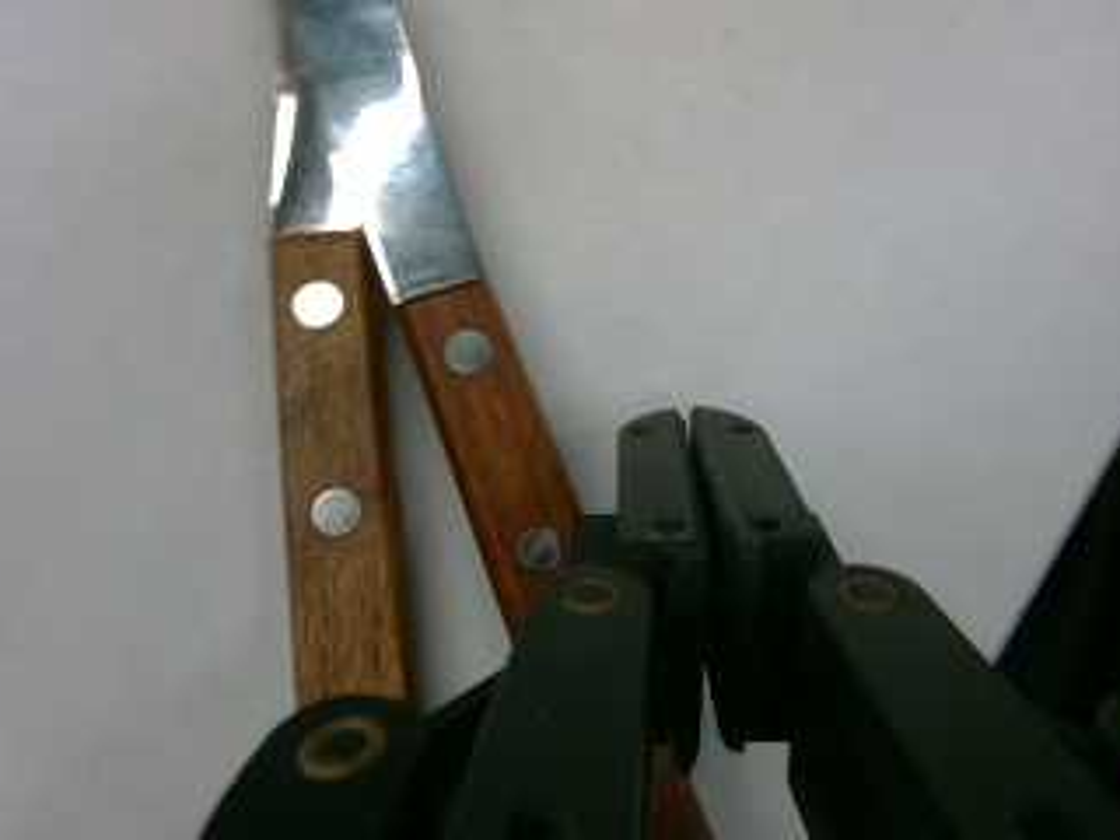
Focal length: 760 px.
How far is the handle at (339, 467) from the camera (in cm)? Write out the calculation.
Actual size: about 1.2 cm
Edge pixels: (284, 471), (393, 464)
Size in pixels = sqrt((393 - 284)^2 + (471 - 464)^2) = 109 px
Distance = focal length * actual size / size in pixels = 760 * 1.2 / 109 = 8.4 cm
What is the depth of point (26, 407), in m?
0.104
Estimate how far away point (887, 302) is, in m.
0.119
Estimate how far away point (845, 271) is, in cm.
11.9
